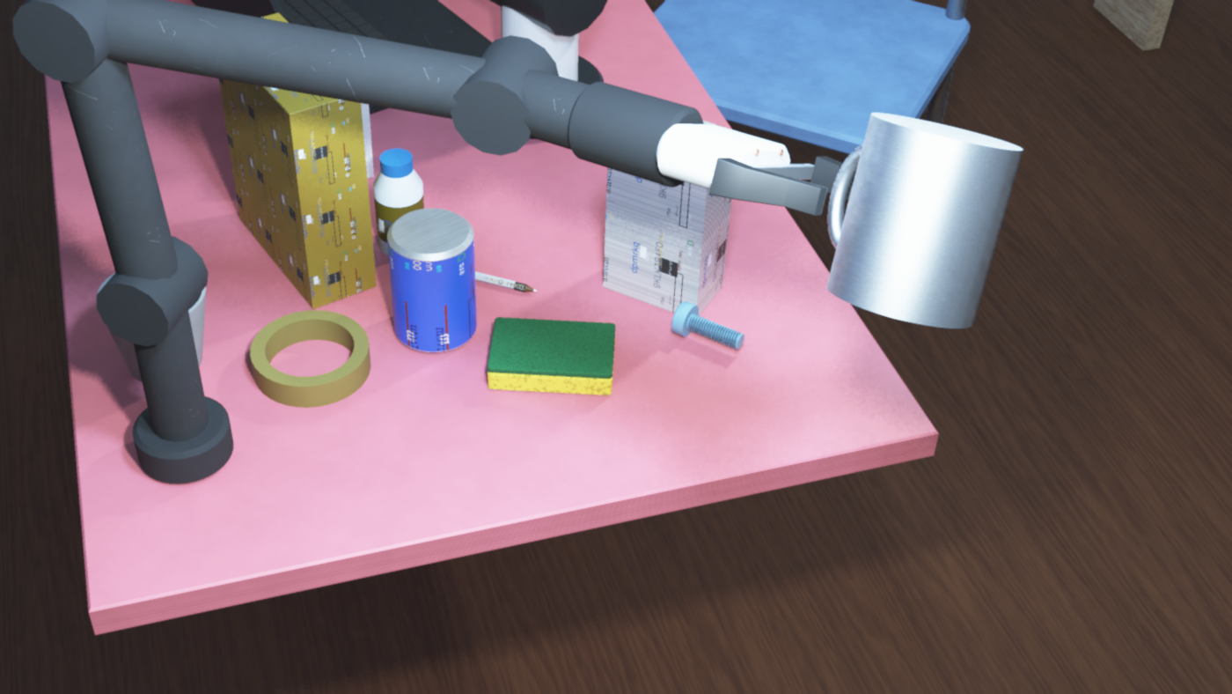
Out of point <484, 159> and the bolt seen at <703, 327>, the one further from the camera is point <484, 159>.
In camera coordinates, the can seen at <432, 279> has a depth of 1.3 m.
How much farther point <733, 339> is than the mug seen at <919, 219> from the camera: 0.5 m.
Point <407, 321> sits 1.4 m from the camera.
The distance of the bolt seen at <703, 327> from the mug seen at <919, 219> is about 0.5 m.
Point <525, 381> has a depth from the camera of 1.3 m.
